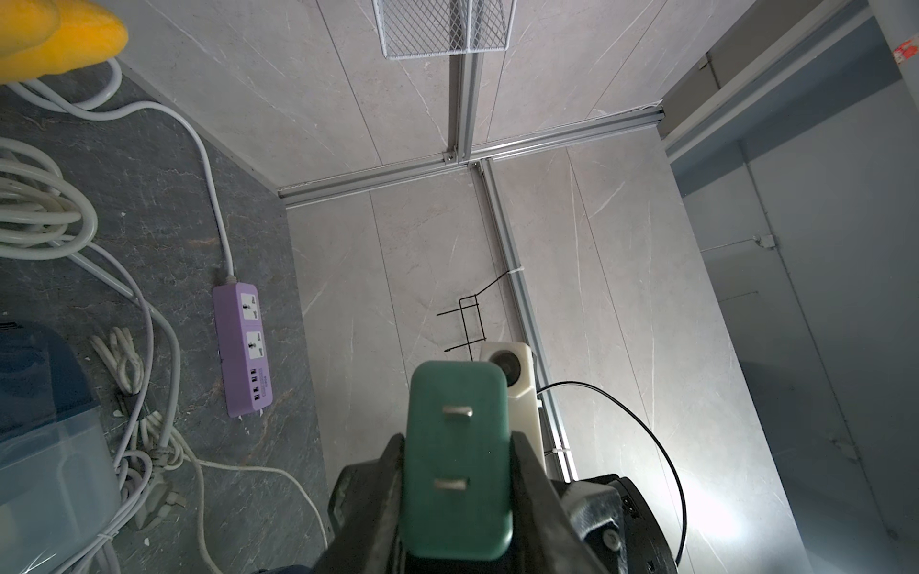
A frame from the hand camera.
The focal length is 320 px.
What length does the purple power strip at 237,312 have?

15.5 centimetres

Say the depth of the purple power strip at 237,312.

41.4 centimetres

